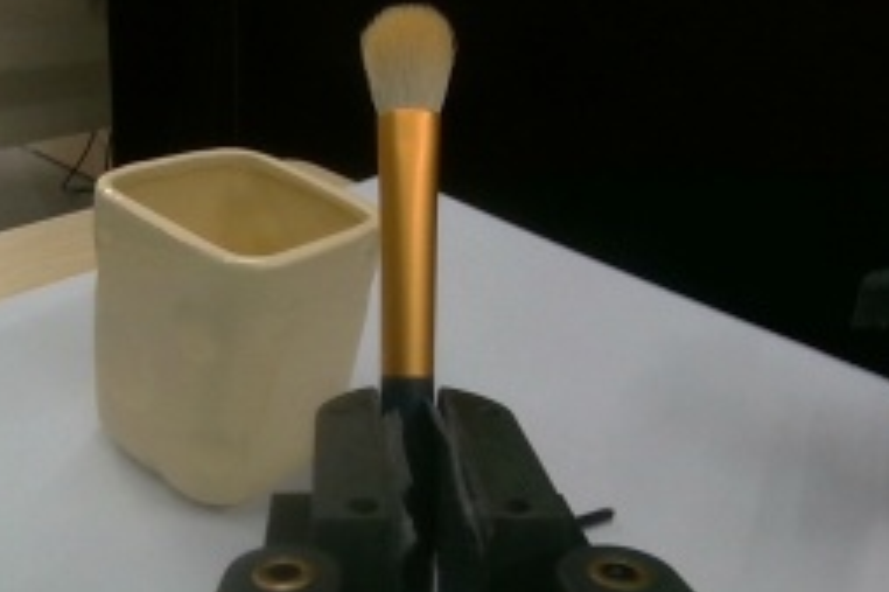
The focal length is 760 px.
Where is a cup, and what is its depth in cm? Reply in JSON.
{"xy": [229, 317], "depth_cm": 24.0}
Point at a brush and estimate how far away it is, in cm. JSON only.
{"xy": [404, 232], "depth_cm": 8.8}
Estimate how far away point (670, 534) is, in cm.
33.6
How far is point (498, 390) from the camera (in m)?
0.40
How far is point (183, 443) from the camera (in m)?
0.27
